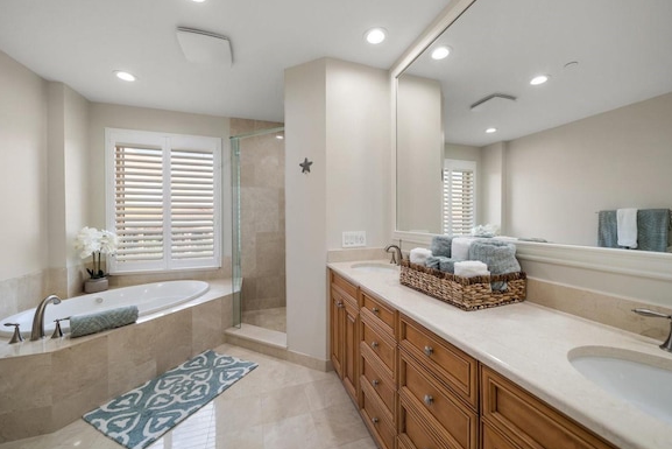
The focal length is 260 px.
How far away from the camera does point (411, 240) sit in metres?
1.93

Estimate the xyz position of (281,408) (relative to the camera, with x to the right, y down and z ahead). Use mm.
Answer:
(-358, 1217, 1744)

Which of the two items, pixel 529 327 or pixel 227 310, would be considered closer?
pixel 529 327

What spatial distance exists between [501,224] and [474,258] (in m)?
0.27

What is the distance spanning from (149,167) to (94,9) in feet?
5.68

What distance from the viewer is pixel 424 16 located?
5.23 feet

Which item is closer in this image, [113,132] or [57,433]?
[57,433]

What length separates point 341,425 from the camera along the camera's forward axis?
1.60 metres

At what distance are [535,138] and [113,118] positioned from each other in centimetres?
394

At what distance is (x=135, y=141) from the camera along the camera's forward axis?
2999mm

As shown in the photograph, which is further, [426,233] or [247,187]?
[247,187]

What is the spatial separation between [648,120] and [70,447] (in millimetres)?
3003

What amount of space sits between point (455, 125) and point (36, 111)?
3.49 meters

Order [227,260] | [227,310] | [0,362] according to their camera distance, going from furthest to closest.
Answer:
1. [227,260]
2. [227,310]
3. [0,362]

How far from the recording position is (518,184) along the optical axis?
3.96 ft

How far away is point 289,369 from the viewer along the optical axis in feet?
7.14

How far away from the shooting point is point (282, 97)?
275 cm

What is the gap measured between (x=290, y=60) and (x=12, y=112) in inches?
88.1

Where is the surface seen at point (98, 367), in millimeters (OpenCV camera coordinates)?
(-1593, 958, 1795)

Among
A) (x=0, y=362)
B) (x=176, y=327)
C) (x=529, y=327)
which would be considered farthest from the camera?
(x=176, y=327)

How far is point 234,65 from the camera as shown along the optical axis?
85.2 inches

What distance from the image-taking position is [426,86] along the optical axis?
5.84 feet

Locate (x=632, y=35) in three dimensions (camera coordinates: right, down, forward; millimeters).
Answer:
(955, -607, 781)
